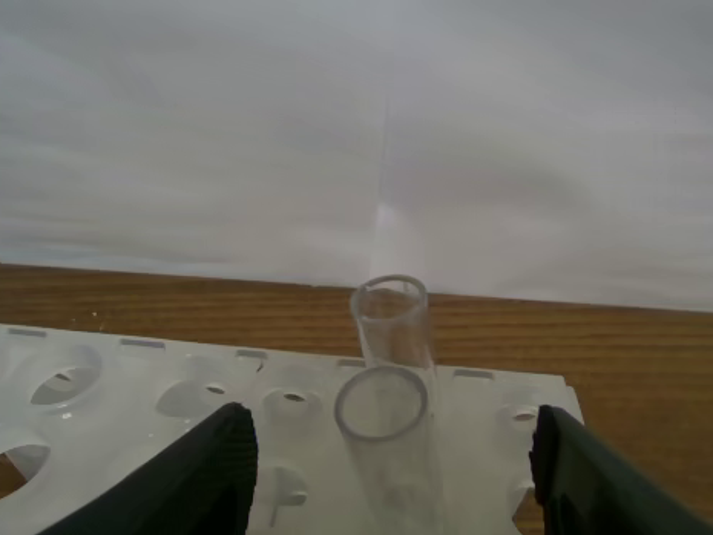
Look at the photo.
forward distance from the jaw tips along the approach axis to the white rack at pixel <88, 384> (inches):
1
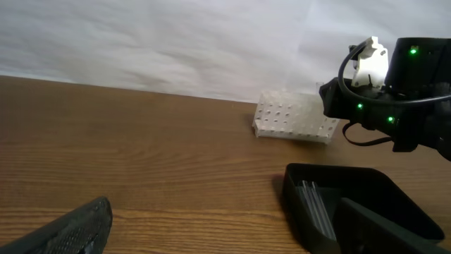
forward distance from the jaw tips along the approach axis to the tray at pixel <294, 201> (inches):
7
